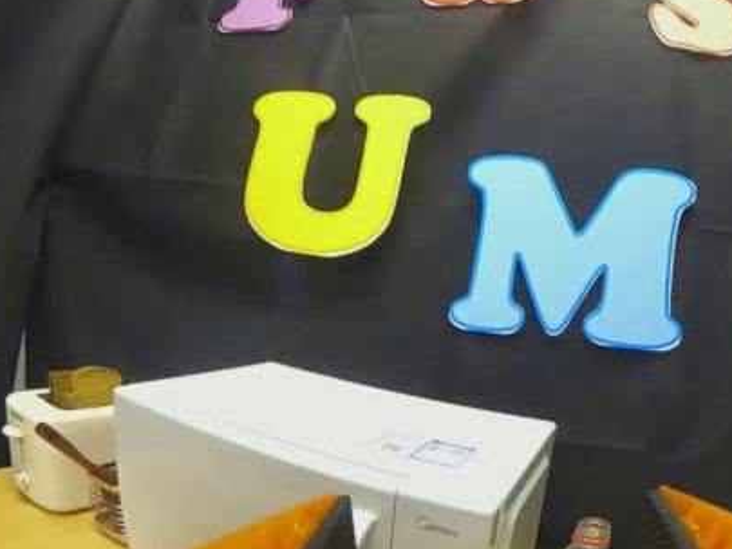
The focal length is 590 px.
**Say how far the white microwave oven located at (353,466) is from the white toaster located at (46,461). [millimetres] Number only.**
473

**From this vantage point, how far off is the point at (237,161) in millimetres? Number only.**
1039

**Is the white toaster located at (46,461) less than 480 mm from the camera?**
Nope

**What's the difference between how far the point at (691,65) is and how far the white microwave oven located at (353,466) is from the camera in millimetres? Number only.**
294

